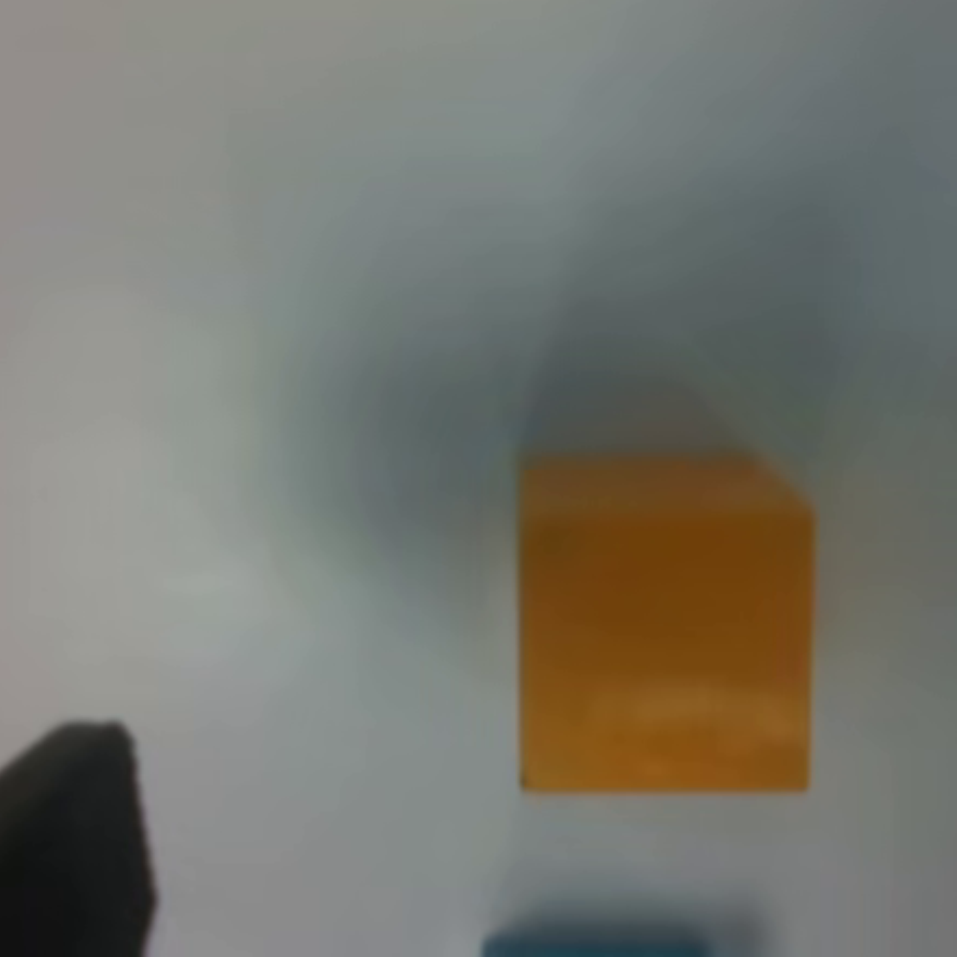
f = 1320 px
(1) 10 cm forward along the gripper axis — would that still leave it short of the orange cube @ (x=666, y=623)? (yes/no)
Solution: no
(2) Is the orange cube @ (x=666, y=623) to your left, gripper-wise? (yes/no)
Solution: no
